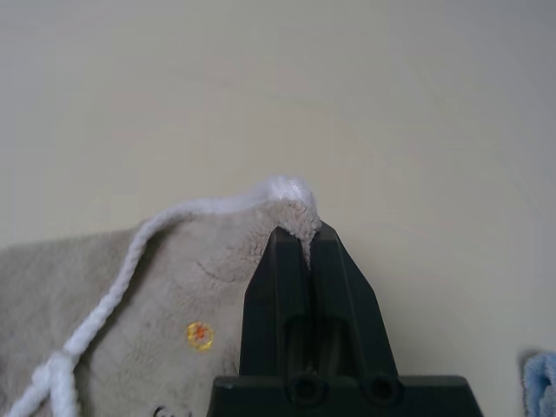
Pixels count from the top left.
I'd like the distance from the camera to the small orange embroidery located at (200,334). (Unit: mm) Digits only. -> 161
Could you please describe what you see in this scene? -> A black gripper is at a soft, greyish-beige piece of fabric with white cord-like trim and a small orange and yellow embroidered detail. The fabric lies on a plain, pale surface. Part of a fuzzy blue item is visible at the right edge.
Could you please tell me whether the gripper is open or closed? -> Closed, or very nearly so.
